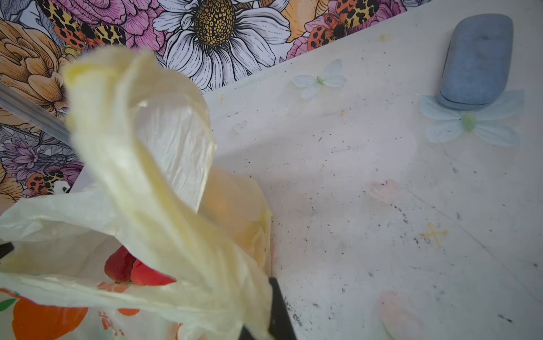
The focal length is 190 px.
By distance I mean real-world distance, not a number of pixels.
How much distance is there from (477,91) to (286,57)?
1.227ft

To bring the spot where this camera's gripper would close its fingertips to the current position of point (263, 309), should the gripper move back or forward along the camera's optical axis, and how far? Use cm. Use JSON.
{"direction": "back", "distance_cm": 2.3}

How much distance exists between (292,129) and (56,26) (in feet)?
1.852

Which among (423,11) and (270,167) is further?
(423,11)

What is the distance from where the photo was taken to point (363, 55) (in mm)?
378

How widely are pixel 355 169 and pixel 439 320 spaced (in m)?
0.172

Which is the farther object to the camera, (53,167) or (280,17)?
(53,167)

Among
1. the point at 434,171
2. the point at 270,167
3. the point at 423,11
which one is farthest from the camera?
the point at 423,11

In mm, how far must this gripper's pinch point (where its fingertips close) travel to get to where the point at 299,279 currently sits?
163

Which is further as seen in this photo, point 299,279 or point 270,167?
point 270,167

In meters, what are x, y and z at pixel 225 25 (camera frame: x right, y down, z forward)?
(-0.090, -0.320, 0.422)

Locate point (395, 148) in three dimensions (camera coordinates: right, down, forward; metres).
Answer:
(0.183, -0.041, 0.268)

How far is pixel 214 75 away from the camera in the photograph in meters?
0.514

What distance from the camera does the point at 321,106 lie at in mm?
358

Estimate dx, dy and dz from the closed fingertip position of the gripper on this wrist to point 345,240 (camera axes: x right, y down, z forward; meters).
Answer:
(0.101, 0.021, 0.145)

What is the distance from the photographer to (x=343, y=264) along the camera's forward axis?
0.228m

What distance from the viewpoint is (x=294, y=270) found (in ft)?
0.802

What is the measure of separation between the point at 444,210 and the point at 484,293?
77mm

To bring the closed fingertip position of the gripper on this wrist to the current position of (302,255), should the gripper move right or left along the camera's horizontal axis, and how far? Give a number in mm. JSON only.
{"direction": "right", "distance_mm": 49}

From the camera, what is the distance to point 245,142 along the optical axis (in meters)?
0.390

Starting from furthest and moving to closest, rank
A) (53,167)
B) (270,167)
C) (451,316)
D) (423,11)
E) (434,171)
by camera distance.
(53,167), (423,11), (270,167), (434,171), (451,316)

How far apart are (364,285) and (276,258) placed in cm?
10.8

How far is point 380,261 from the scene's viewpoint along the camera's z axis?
216 mm

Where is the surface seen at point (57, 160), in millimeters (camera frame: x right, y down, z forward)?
(-689, -62, 629)

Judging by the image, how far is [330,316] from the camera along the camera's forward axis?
21.0cm

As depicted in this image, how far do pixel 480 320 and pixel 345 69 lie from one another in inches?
15.17

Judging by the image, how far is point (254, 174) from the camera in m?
0.342
